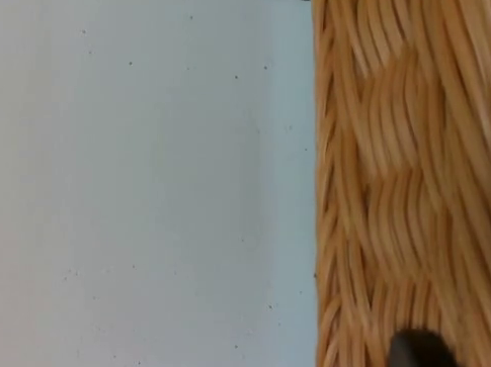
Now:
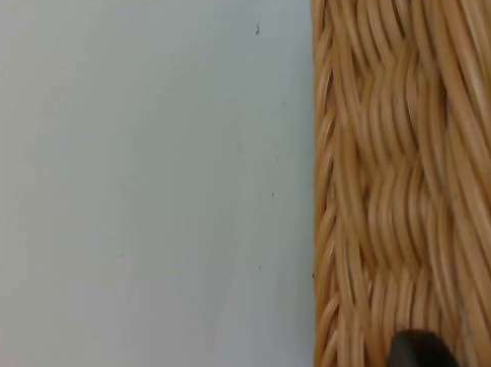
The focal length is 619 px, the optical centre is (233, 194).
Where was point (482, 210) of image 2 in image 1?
moved
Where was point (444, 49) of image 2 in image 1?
moved
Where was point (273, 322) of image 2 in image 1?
out of view
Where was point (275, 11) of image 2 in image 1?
out of view
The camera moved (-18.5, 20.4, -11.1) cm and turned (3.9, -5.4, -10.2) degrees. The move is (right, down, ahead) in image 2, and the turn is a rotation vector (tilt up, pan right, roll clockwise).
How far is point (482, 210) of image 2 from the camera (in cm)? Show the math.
In image 1: it moved, so can't triangulate
Depth by eye ≈ 11.1 cm
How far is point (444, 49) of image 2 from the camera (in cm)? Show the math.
In image 1: it moved, so can't triangulate
Depth by eye ≈ 11.8 cm
